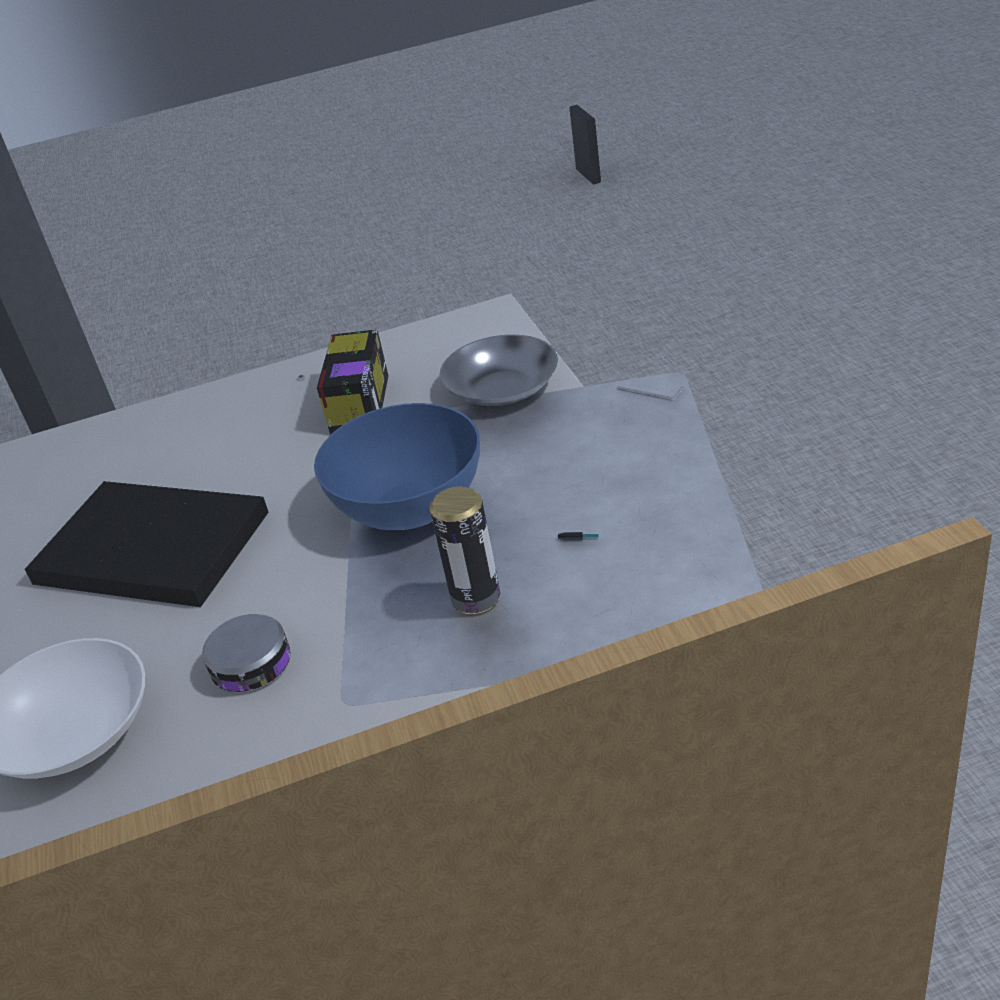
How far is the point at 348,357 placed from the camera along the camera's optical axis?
5.051 ft

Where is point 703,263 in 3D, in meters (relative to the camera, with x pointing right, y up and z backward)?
(0.592, 0.688, -3.439)

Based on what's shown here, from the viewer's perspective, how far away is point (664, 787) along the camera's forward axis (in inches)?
31.32

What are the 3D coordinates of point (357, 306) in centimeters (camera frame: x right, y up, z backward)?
(-42.7, 58.0, -354.3)

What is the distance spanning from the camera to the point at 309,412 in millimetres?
1591

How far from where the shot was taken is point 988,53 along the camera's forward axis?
4381 mm

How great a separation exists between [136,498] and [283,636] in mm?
358

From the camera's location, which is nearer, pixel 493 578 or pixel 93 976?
pixel 93 976

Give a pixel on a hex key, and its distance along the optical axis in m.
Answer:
(652,394), 1.498 m

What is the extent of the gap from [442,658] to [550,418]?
0.421 m

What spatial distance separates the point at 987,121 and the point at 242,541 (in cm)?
343.8

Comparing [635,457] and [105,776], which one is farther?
[635,457]

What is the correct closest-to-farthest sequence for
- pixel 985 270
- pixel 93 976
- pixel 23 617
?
1. pixel 93 976
2. pixel 23 617
3. pixel 985 270

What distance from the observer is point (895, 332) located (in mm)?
3008

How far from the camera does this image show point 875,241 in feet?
11.131

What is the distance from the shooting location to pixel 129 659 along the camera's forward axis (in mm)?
1204

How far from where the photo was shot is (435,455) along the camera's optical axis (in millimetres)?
1429

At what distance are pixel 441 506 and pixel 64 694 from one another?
44.0 cm
